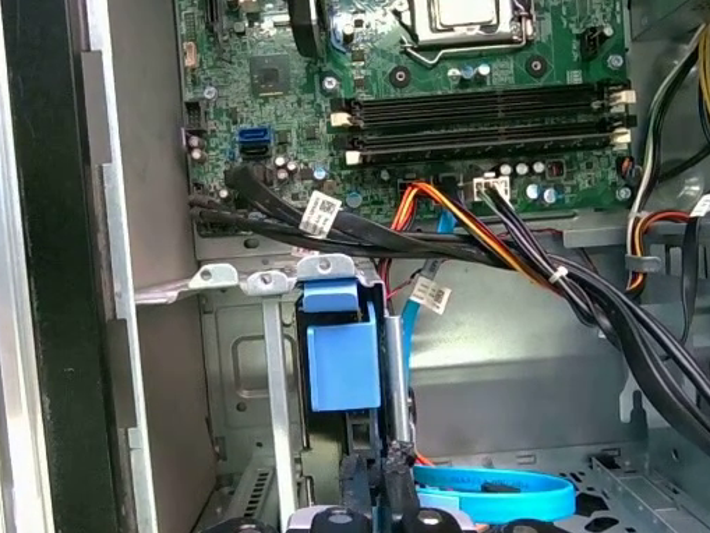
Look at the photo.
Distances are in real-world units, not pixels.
[request] I'm wondering how far point 366,443 is from point 363,422.
[reply] The segment joining point 363,422 and point 366,443 has a length of 0.7 cm.
[request] I'm wondering how far point 565,329 is from point 385,424.
[reply] The segment joining point 385,424 and point 565,329 has a length of 18.9 cm.
[request] I'm wondering how far point 116,286 is from point 392,144.
[reply] The segment joining point 392,144 and point 116,286 has a length of 17.8 cm.
[request] Check whether the distance from the camera to point 366,443 exceeds 39 cm.
[reply] No
[request] Report the depth value at point 385,424.
[reply] The distance from the camera to point 385,424 is 18.2 cm.
[request] Compared with point 565,329, is point 116,286 farther from the camera?
[reply] No
[request] Point 392,144: more than 50 cm from the lens or not?
[reply] No
[request] Point 363,422 is how far from the camera?
[reply] From the lens, point 363,422 is about 17.5 cm away.
